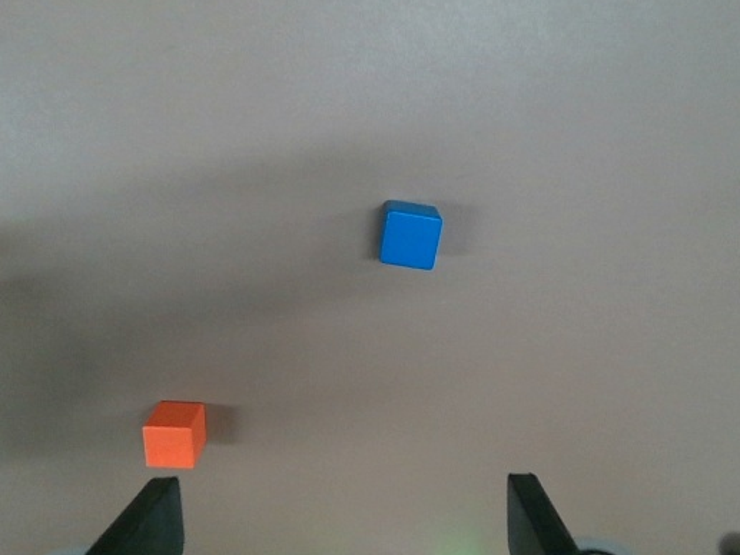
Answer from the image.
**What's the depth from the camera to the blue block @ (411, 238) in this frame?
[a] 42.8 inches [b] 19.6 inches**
[b] 19.6 inches

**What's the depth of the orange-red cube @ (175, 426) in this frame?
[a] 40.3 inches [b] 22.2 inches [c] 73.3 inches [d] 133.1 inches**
[b] 22.2 inches

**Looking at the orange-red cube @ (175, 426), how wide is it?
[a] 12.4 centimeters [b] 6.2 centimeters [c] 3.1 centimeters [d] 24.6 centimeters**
[b] 6.2 centimeters

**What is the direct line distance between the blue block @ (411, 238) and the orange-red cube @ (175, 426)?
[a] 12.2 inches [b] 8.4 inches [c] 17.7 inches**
[a] 12.2 inches

